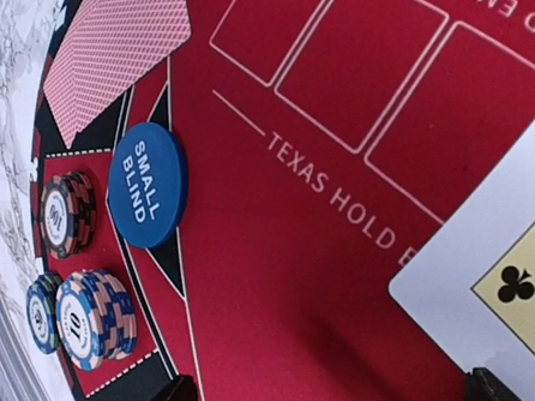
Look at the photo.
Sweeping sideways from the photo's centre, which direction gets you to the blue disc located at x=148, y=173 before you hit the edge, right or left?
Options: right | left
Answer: left
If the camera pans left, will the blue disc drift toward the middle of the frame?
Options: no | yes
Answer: yes
